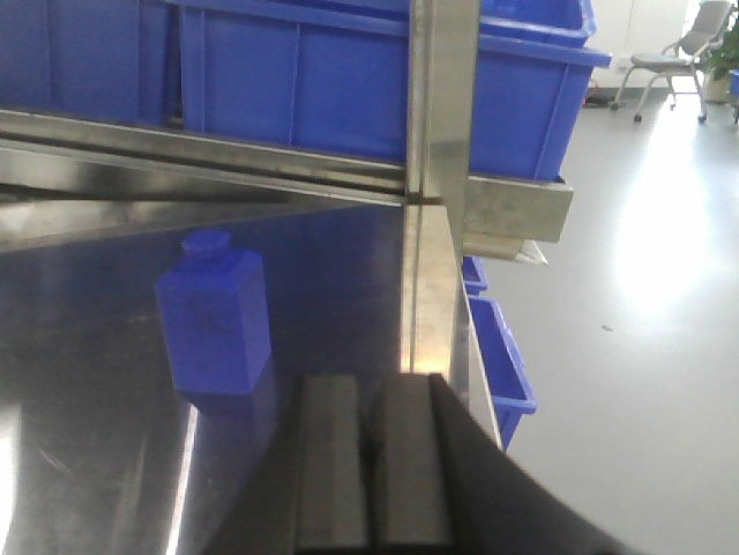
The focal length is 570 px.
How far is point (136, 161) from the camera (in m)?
0.613
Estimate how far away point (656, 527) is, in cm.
108.6
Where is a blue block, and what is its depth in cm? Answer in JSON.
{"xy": [211, 297], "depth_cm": 29.3}
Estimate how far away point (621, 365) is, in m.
1.526
